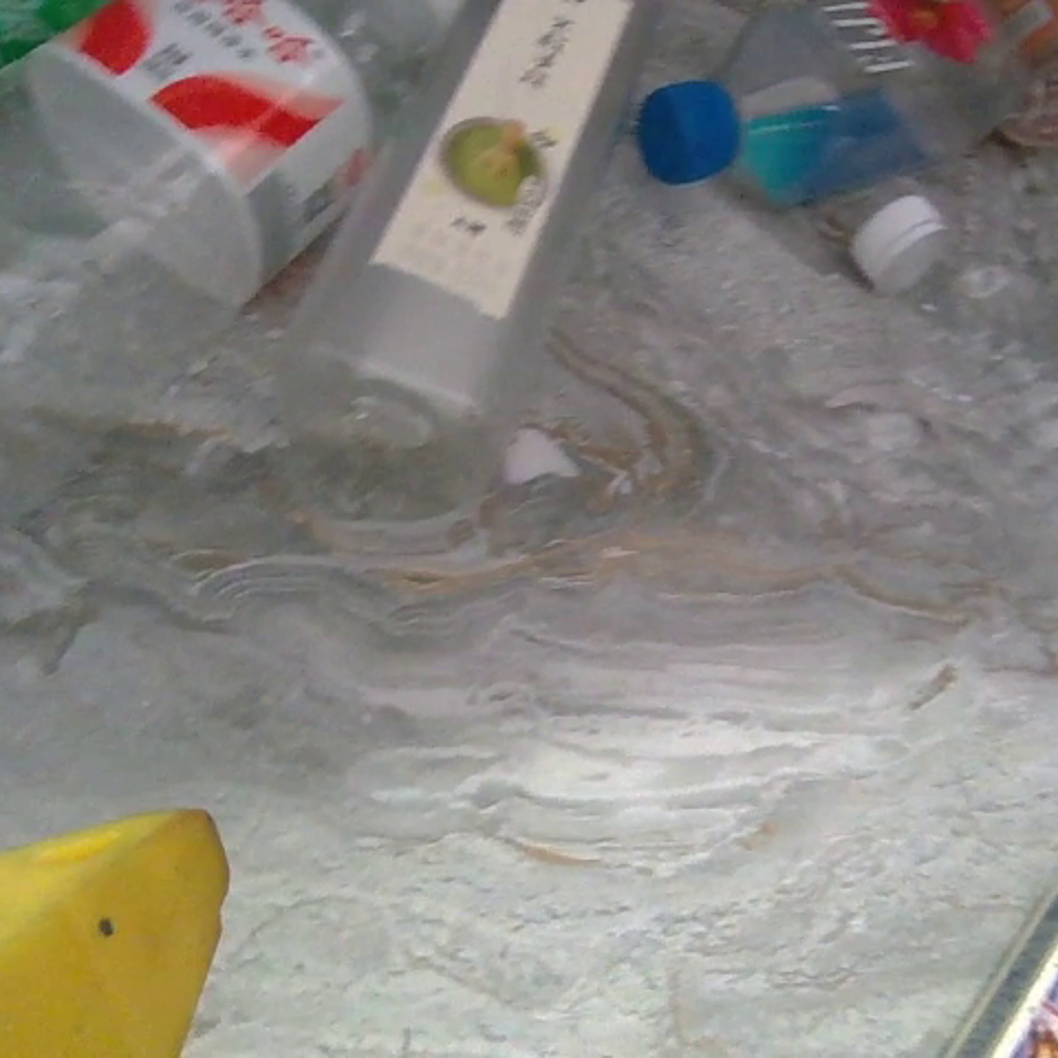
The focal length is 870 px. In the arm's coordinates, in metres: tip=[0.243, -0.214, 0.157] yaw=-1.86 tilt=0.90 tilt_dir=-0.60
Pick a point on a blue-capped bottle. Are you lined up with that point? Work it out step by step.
Blue-capped bottle: pixel (807, 133)
Where the gripper would land if it went straight down: (451, 873)
Gap right in the image ~ 0.092 m
Gap up in the image ~ 0.234 m
Image right, in the arm's axes = (cos(yaw), sin(yaw)) = (cos(-1.86), sin(-1.86)) = (-0.285, -0.958)
Image up, in the arm's axes = (-sin(yaw), cos(yaw)) = (0.958, -0.285)
Move = gap right * image right + gap up * image up = 0.092 * (-0.285, -0.958) + 0.234 * (0.958, -0.285) = (0.198, -0.155) m
Target = tip + move = (0.243, -0.214) + (0.198, -0.155) = (0.441, -0.369) m
Distance to move = sqrt(0.198**2 + (-0.155)**2) = 0.251 m
Lined up (within 0.02 m)? 0.251 >= 0.02, so no
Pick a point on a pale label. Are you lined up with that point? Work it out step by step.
Pale label: pixel (477, 199)
Where the gripper would land if it went straight down: (451, 873)
Gap right in the image ~ -0.017 m (measured parallel to the ground, though from here the point appears right of the landing spot)
Gap up in the image ~ 0.154 m
Image right, in the arm's axes = (cos(yaw), sin(yaw)) = (cos(-1.86), sin(-1.86)) = (-0.285, -0.958)
Image up, in the arm's axes = (-sin(yaw), cos(yaw)) = (0.958, -0.285)
Move = gap right * image right + gap up * image up = -0.017 * (-0.285, -0.958) + 0.154 * (0.958, -0.285) = (0.152, -0.028) m
Target = tip + move = (0.243, -0.214) + (0.152, -0.028) = (0.395, -0.242) m
Distance to move = sqrt(0.152**2 + (-0.028)**2) = 0.155 m
Lined up (within 0.02 m)? 0.155 >= 0.02, so no
